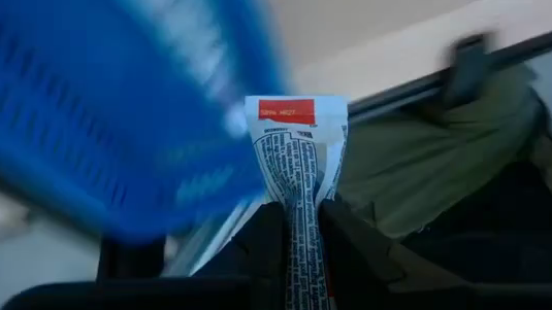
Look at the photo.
Could you estimate how far the spot at x=430, y=65 is from the camera?
(A) 354 mm
(B) 155 mm
(C) 234 mm
(D) 534 mm
(C)
Could you estimate how far the spot at x=68, y=22 is from the camera?
(A) 154 mm
(B) 274 mm
(C) 486 mm
(A)
Could you estimate how far the spot at x=101, y=40 is from the camera?
(A) 165 mm
(B) 351 mm
(A)
